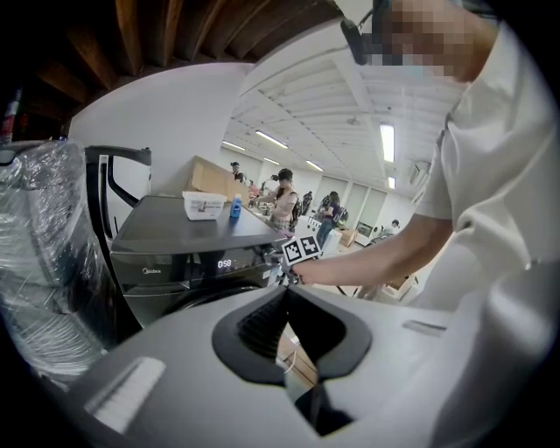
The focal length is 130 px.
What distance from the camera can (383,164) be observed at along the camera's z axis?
270.6 cm

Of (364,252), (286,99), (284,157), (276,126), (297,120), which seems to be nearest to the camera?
(364,252)

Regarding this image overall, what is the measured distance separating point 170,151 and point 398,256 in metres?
1.859

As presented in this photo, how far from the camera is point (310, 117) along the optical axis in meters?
2.285

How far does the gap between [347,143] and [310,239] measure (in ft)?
11.424

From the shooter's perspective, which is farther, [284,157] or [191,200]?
[284,157]

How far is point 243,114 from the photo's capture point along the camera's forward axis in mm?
2806

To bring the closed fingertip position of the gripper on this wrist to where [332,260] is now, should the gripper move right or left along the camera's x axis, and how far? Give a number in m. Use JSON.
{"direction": "right", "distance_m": 0.123}

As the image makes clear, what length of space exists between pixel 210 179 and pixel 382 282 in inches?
48.60

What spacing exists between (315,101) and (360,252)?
2.546 m

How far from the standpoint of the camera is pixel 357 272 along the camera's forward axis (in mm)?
282

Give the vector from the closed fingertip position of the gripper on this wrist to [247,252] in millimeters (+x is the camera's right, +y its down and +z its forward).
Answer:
(-124, 46, 306)

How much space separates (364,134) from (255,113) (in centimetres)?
255.8

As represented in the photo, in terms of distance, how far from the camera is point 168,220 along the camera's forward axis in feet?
1.222

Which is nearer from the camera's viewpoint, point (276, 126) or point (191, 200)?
point (191, 200)

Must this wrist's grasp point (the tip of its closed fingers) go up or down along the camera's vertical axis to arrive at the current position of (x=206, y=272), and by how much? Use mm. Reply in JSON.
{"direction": "down", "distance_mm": 92}

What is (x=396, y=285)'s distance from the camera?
5.552 ft

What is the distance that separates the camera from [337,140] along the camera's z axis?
9.341 ft

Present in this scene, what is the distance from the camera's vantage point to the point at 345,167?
4391 millimetres

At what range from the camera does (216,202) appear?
48.2 cm

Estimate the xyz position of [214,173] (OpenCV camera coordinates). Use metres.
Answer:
(-0.602, -0.430, 1.055)

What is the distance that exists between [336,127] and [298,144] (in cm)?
191.4

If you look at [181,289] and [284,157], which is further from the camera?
[284,157]

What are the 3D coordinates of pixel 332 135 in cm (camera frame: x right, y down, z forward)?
(117.4, -207.3, 269.8)

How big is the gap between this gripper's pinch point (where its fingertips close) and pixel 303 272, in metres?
0.263

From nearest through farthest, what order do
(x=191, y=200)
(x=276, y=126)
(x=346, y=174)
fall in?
(x=191, y=200)
(x=276, y=126)
(x=346, y=174)

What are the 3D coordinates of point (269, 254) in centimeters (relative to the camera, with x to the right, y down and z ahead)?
(-4.9, 12.3, 49.2)
